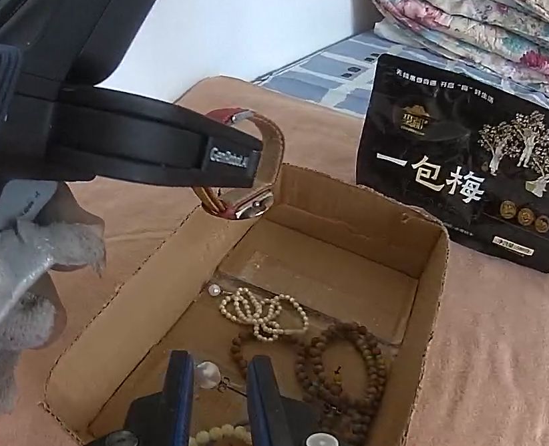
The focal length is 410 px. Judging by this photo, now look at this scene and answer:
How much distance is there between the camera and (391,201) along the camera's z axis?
318mm

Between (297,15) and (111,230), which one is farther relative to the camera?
(297,15)

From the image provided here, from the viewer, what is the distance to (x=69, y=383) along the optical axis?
0.196 metres

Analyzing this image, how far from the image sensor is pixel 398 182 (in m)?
0.392

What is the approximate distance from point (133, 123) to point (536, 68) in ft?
3.742

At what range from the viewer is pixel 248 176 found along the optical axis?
0.132 m

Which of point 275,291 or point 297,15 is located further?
point 297,15

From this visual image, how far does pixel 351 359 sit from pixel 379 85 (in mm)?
251

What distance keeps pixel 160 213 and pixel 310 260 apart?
0.502 feet

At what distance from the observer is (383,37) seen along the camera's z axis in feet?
3.426

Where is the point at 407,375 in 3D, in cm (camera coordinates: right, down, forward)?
(8.1, 8.8, 22.4)

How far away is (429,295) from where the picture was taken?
273 millimetres

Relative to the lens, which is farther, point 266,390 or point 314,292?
point 314,292

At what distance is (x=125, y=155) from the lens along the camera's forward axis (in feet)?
0.289

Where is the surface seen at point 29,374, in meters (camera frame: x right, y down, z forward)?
(-0.176, 0.109, 0.244)

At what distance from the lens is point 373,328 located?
0.964 ft

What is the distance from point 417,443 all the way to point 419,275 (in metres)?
0.145

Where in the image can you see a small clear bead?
(208, 371)
